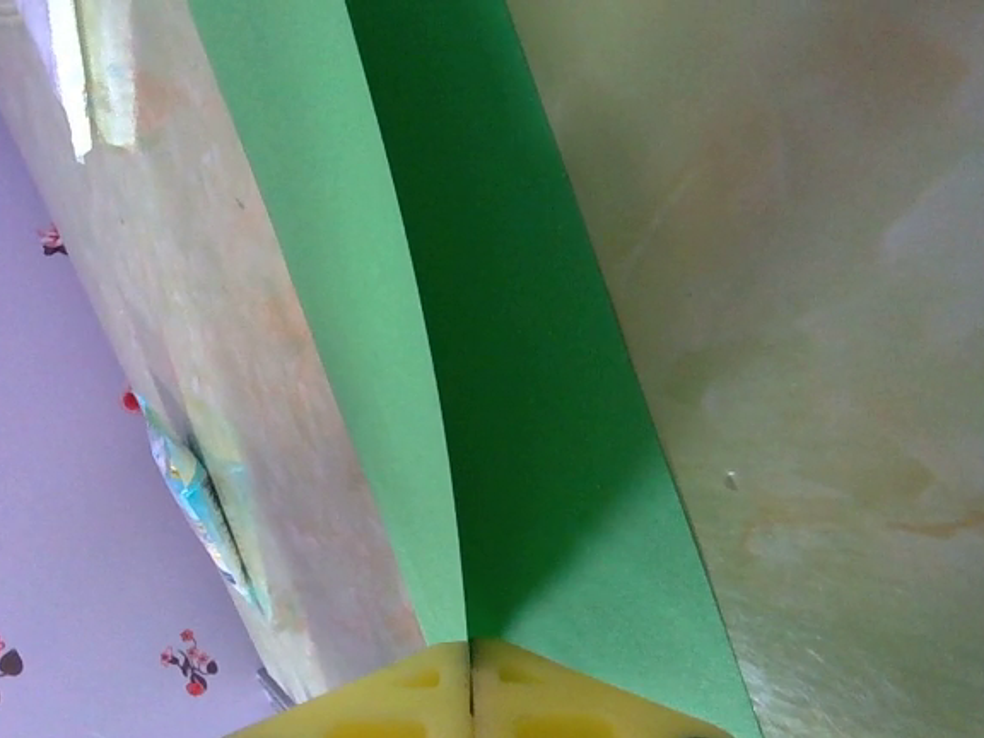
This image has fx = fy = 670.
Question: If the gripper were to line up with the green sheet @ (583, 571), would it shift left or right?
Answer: right

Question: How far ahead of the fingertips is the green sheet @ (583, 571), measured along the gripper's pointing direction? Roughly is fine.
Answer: 1 inch

